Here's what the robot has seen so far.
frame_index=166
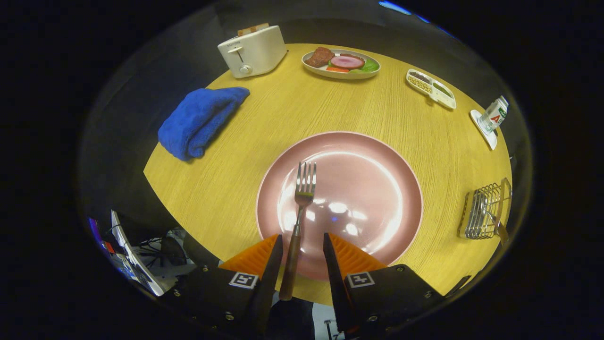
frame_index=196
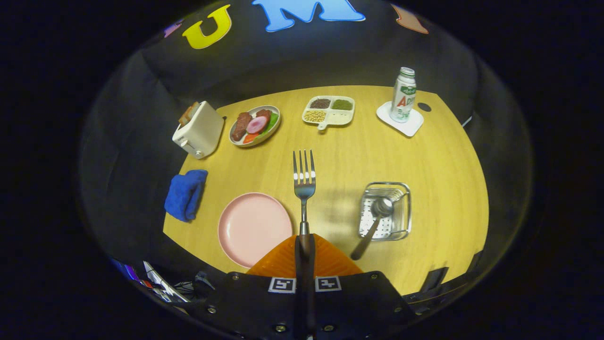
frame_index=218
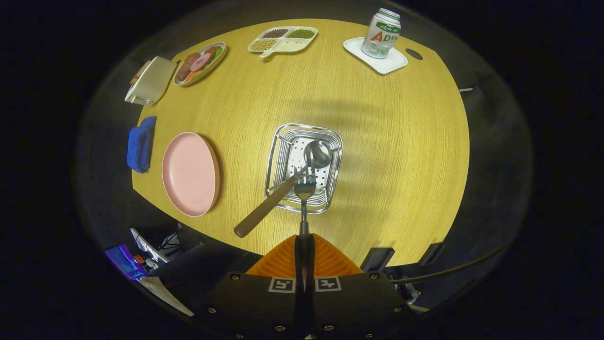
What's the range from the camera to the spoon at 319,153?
About 23.6 centimeters.
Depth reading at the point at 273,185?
About 26.7 centimeters.
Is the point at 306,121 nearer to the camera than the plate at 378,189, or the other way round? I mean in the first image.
The plate at 378,189.
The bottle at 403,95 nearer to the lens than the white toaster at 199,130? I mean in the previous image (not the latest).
Yep.
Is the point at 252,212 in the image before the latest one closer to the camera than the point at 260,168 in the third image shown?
Nope.
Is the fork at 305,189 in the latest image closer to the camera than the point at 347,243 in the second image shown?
Yep.
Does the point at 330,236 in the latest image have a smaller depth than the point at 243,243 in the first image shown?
Nope.
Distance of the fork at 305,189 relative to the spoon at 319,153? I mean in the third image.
About 9.9 centimeters.
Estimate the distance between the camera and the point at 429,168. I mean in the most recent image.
About 22.6 centimeters.
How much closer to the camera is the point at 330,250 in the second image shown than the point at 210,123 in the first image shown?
11.5 centimeters.
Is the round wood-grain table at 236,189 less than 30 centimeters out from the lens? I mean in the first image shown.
Yep.
